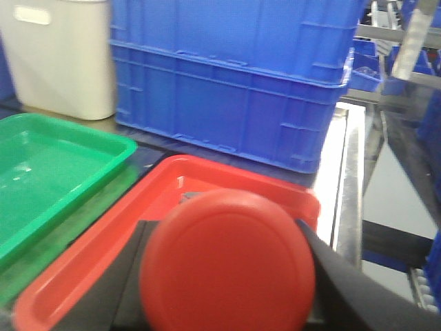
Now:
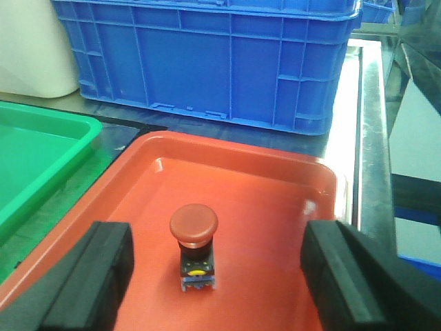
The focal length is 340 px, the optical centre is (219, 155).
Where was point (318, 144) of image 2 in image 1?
[308, 180]
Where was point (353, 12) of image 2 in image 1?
[342, 82]
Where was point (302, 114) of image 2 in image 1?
[296, 155]
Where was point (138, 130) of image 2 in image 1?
[162, 153]
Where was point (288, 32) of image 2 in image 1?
[292, 91]
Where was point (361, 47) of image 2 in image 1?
[347, 110]
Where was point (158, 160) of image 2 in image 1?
[181, 178]
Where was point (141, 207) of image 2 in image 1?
[166, 211]
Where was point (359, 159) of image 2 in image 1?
[339, 194]
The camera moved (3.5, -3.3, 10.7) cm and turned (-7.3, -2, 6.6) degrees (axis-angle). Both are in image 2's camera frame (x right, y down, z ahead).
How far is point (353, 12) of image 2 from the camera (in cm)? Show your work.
Match in image 1: (342, 82)
Lens distortion: small
Without the rotation = (342, 82) rotated by (7.3, 2, -6.6) degrees = (348, 19)
Shift in y = 19 − 12 = 7 px, too small to triangulate
Depth ≈ 38.0 cm
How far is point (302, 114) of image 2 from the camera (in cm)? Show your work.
Match in image 1: (296, 155)
Lens distortion: small
Without the rotation = (296, 155) rotated by (7.3, 2, -6.6) degrees = (306, 102)
Shift in y = 102 − 114 = -12 px
Pixels from centre = 102 − 155 = -53 px
Depth = (focal length × move down − pixels from centre × move ahead) ÷ shift = (340 × (-3.3) − (-53) × 10.7) ÷ (-12) = (-1122 − (-567.1)) ÷ (-12) = -554.9 ÷ (-12) = 46.2 cm
